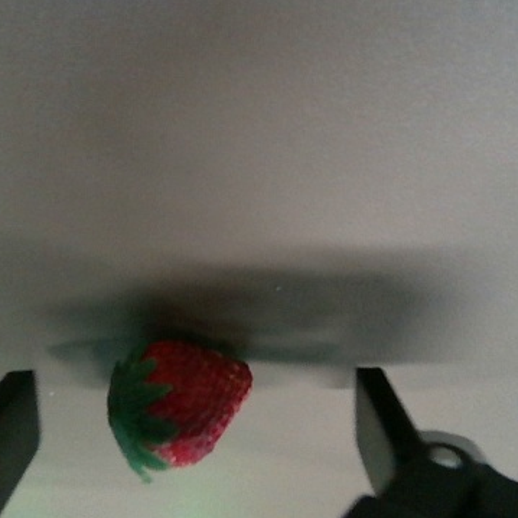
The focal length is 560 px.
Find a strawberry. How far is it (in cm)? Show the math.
Location: (178, 391)
Edges: (111, 428), (249, 371)
Size in the image = √((249 - 111)² + (428 - 371)²) = 149 px
True size ≈ 3.8 cm
Depth = focal length · true size / size in the image = 560 · 3.8 / 149 = 14.3 cm
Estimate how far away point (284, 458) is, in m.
0.195
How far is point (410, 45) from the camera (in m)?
0.101
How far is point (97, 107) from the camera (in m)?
0.110
